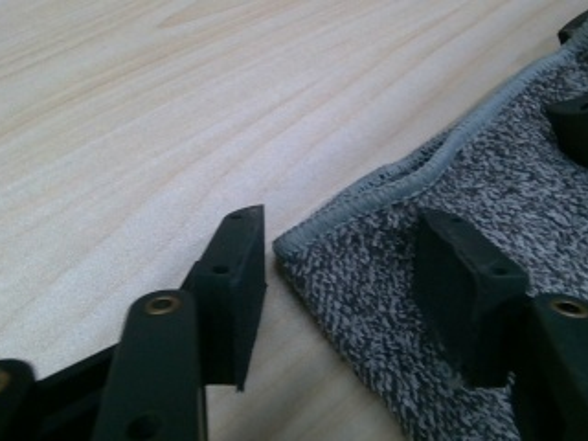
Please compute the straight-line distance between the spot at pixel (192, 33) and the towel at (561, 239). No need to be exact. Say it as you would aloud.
Fourteen centimetres.
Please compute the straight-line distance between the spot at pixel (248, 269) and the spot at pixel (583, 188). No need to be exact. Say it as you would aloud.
Ten centimetres.
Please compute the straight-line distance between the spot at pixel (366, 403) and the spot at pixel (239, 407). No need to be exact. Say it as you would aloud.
Three centimetres.
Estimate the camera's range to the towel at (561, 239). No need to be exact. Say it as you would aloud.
Ten centimetres.
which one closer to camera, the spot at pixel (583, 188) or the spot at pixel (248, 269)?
The spot at pixel (248, 269).
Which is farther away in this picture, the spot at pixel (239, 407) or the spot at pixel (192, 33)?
The spot at pixel (192, 33).
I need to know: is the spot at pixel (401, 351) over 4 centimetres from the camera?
Yes.
